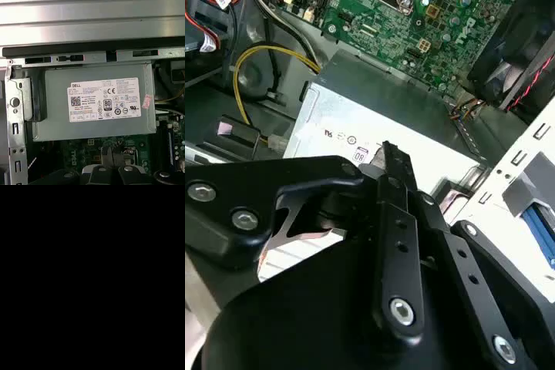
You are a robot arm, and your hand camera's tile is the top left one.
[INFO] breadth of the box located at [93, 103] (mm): 77
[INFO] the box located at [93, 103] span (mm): 114
